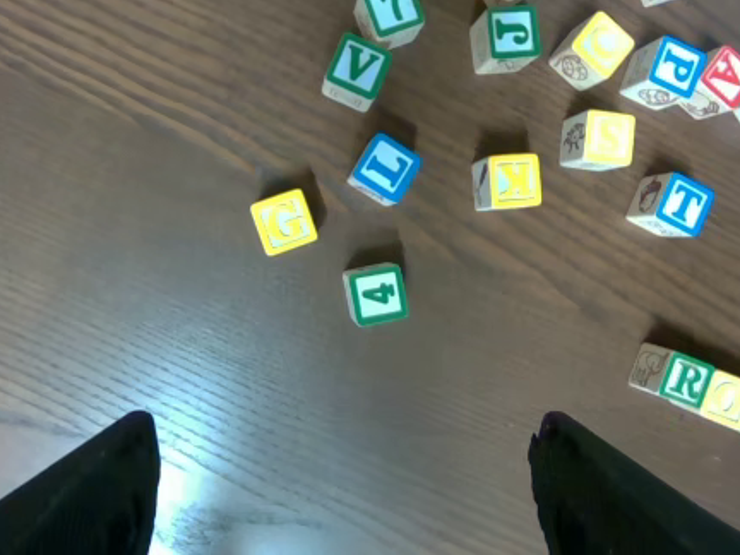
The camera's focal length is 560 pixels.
* **the green cube at (374, 283) side-to-side offset:** 19 millimetres right
* **Euclidean distance to the yellow block at (732, 393) from fingertips:** 343 millimetres
* **the yellow cube at (281, 220) distance along gripper axis:** 212 millimetres
